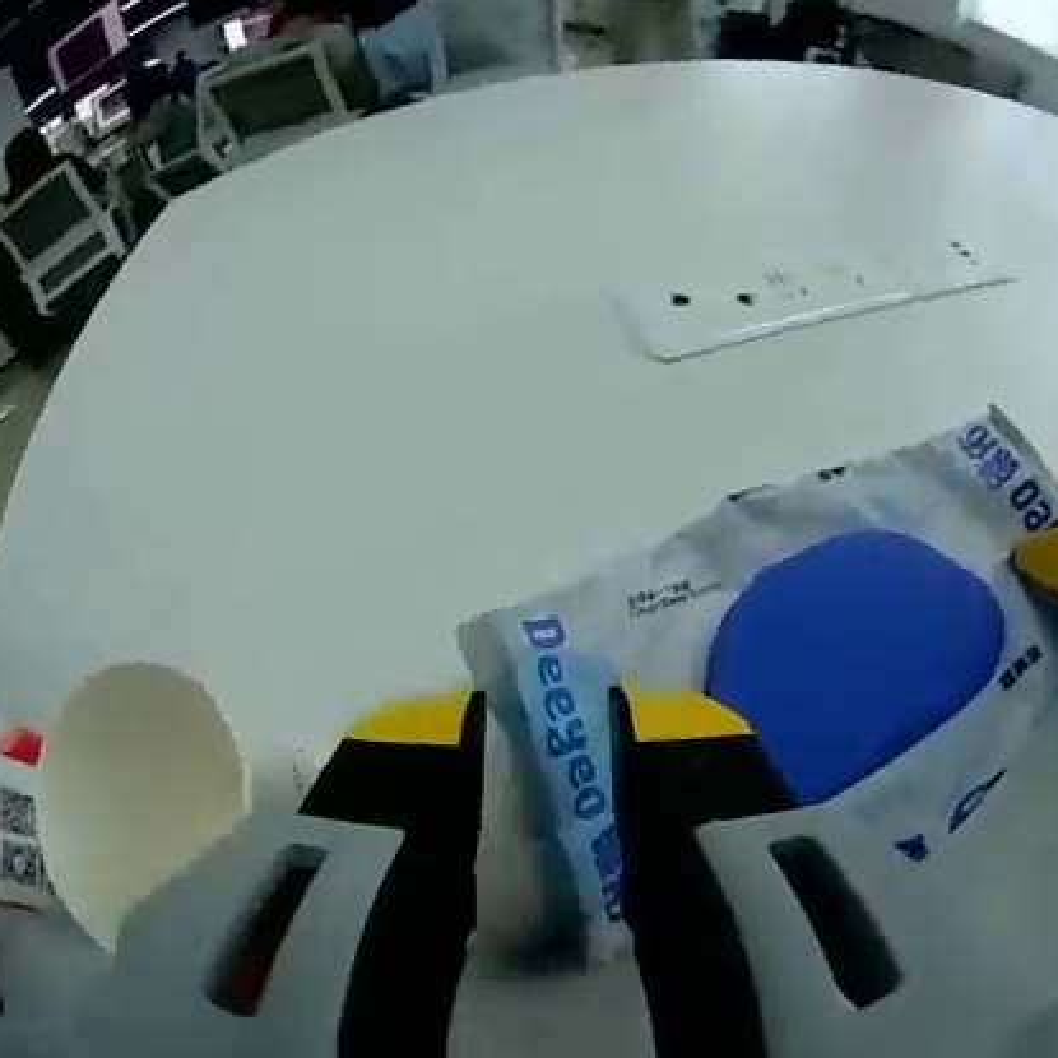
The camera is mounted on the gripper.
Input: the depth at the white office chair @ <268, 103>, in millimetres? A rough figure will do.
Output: Maybe 1312 mm.
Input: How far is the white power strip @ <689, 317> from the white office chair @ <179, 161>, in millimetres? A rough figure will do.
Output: Close to 2549 mm.
